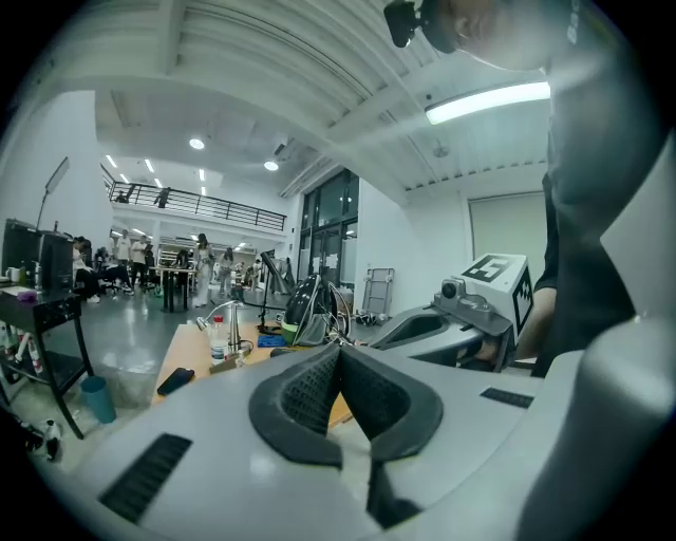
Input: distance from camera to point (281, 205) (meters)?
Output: About 6.063 m from the camera.
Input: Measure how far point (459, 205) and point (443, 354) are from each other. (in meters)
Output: Estimated: 3.079 m.
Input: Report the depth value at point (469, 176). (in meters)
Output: Depth: 2.014 m.
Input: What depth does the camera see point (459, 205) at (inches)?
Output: That's 86.4 in.
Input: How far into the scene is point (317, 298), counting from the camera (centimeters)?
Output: The depth is 82.4 cm.
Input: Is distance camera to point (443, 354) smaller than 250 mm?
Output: yes
